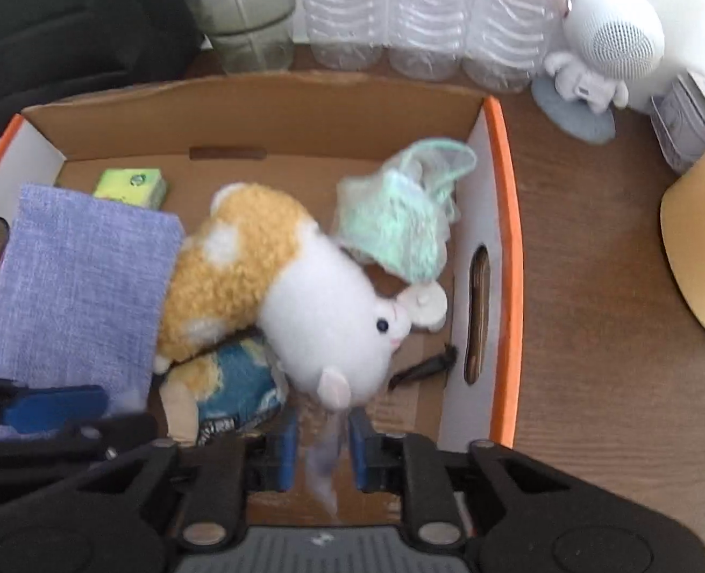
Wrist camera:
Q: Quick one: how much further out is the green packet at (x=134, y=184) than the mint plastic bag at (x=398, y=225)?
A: About 5.6 centimetres
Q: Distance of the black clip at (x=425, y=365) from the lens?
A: About 20.0 centimetres
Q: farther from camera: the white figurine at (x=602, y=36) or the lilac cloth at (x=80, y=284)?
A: The white figurine
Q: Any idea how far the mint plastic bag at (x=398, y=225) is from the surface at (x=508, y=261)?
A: About 5.0 centimetres
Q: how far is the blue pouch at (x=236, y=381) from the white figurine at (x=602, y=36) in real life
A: About 31.7 centimetres
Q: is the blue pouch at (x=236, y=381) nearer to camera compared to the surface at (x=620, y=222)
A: Yes
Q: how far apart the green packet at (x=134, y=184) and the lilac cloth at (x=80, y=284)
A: About 9.5 centimetres
